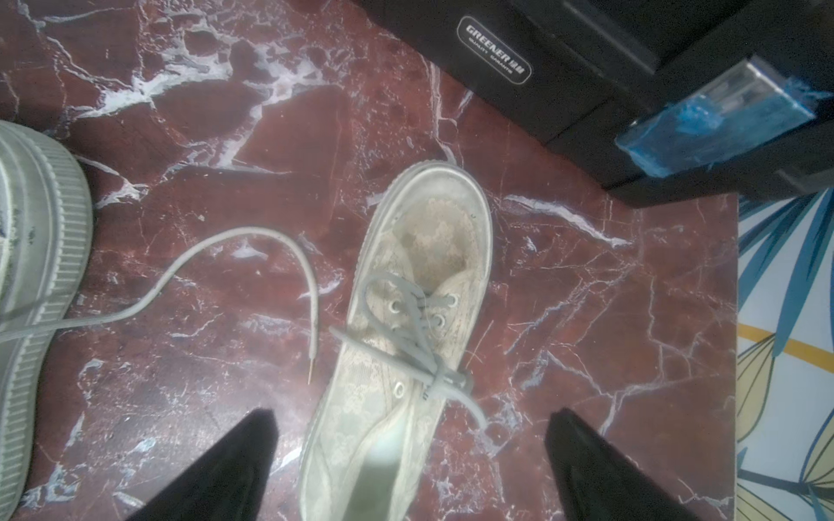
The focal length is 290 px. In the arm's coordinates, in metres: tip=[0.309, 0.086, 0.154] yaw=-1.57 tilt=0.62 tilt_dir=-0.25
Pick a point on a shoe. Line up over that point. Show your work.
Shoe: pixel (421, 279)
Going straight down, the gripper lands at: (388, 367)
Offset right in the image ≈ 0.023 m
Offset up in the image ≈ 0.050 m
Image right, in the arm's axes = (cos(yaw), sin(yaw)) = (cos(-1.57), sin(-1.57)) = (0.001, -1.000)
Image up, in the arm's axes = (-sin(yaw), cos(yaw)) = (1.000, 0.001)
Move = offset right · image right + offset up · image up = 0.023 · (0.001, -1.000) + 0.050 · (1.000, 0.001) = (0.050, -0.023) m
Goal = tip + move = (0.309, 0.086) + (0.050, -0.023) = (0.359, 0.063) m
Distance to move = √(0.050² + (-0.023)²) = 0.055 m
Lined up to begin with (within 0.02 m)? 0.055 ≥ 0.02, so no
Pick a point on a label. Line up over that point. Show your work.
Label: pixel (476, 37)
Going straight down, the gripper lands at: (388, 367)
Offset right in the image ≈ 0.058 m
Offset up in the image ≈ 0.208 m
Image right, in the arm's axes = (cos(yaw), sin(yaw)) = (cos(-1.57), sin(-1.57)) = (0.001, -1.000)
Image up, in the arm's axes = (-sin(yaw), cos(yaw)) = (1.000, 0.001)
Move = offset right · image right + offset up · image up = 0.058 · (0.001, -1.000) + 0.208 · (1.000, 0.001) = (0.208, -0.058) m
Goal = tip + move = (0.309, 0.086) + (0.208, -0.058) = (0.517, 0.028) m
Distance to move = √(0.208² + (-0.058)²) = 0.216 m
Lined up to begin with (within 0.02 m)? 0.216 ≥ 0.02, so no
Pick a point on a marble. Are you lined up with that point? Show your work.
Marble: pixel (230, 113)
Going straight down, the gripper lands at: (388, 367)
Offset right in the image ≈ -0.122 m
Offset up in the image ≈ 0.171 m
Image right, in the arm's axes = (cos(yaw), sin(yaw)) = (cos(-1.57), sin(-1.57)) = (0.001, -1.000)
Image up, in the arm's axes = (-sin(yaw), cos(yaw)) = (1.000, 0.001)
Move = offset right · image right + offset up · image up = -0.122 · (0.001, -1.000) + 0.171 · (1.000, 0.001) = (0.171, 0.122) m
Goal = tip + move = (0.309, 0.086) + (0.171, 0.122) = (0.480, 0.208) m
Distance to move = √(0.171² + 0.122²) = 0.210 m
Lined up (within 0.02 m)? 0.210 ≥ 0.02, so no
